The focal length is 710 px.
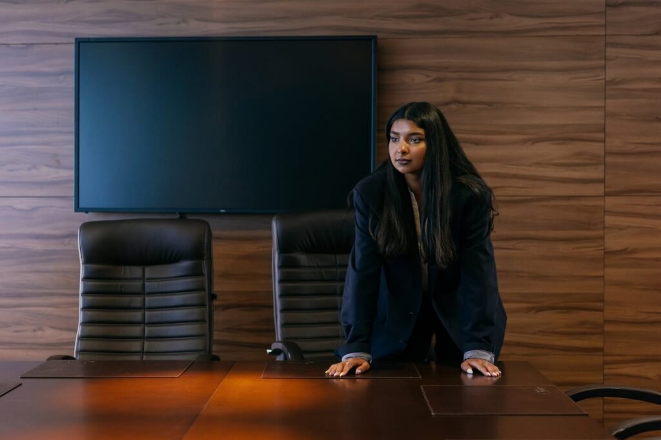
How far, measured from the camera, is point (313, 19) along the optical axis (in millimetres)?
3816

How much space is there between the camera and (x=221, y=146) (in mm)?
3803

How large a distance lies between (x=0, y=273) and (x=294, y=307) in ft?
5.84

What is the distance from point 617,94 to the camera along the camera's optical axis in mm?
3809

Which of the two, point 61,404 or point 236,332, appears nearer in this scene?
point 61,404

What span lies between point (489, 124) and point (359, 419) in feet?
7.91

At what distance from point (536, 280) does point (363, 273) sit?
173 cm

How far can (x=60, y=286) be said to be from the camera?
3.92 meters

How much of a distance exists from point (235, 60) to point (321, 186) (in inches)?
32.2

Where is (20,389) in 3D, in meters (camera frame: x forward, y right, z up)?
(2.14, -0.94, -0.51)

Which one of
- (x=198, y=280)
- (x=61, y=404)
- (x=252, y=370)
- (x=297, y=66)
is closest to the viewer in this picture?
(x=61, y=404)

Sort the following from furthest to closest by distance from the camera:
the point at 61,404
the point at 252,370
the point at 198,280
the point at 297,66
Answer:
1. the point at 297,66
2. the point at 198,280
3. the point at 252,370
4. the point at 61,404

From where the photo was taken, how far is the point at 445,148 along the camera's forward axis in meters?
2.42

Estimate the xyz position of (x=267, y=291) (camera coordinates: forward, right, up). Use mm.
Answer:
(3898, -347, -397)

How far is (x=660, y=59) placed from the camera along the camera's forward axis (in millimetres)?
3787

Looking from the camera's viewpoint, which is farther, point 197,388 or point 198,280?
point 198,280

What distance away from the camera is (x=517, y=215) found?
3.86 metres

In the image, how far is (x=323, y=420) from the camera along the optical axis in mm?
1783

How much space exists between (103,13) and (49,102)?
57 cm

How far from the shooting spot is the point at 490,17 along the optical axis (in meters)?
3.79

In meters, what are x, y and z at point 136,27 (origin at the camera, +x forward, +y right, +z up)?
(3.85, -1.06, 1.05)

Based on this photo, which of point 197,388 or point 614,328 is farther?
point 614,328

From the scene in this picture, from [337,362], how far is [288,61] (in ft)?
6.21
